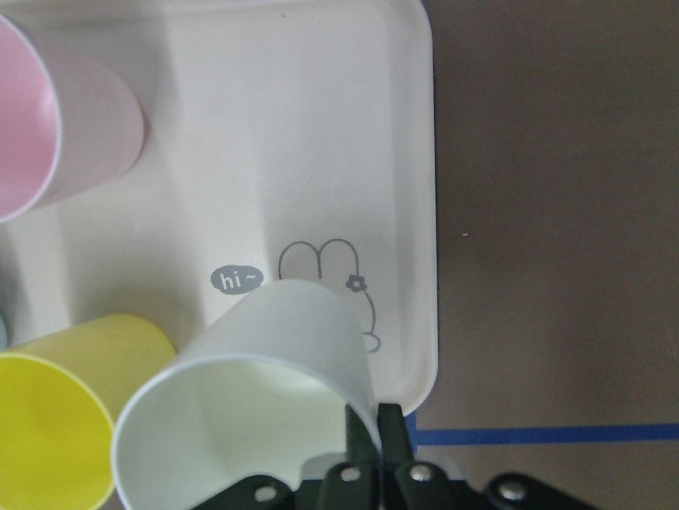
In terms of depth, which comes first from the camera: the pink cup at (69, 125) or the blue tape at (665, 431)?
pink cup
